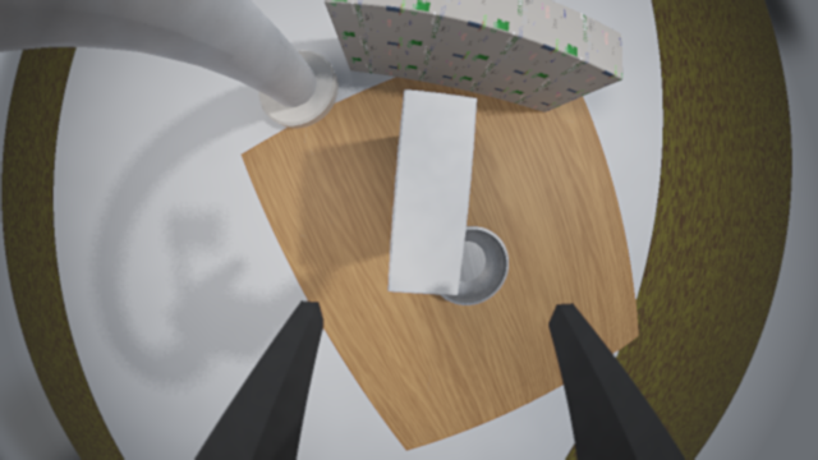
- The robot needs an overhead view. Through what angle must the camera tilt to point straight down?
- Around 9°.
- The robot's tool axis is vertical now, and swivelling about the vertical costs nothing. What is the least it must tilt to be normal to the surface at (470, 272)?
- Around 1°.
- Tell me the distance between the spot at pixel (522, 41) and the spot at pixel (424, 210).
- Around 5.7 in.
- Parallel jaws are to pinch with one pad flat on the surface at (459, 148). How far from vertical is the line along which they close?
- Around 0°.
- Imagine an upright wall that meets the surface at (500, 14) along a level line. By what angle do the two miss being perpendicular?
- Around 0°.
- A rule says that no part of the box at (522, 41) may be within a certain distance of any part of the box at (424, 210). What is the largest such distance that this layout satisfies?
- Around 2.5 in.
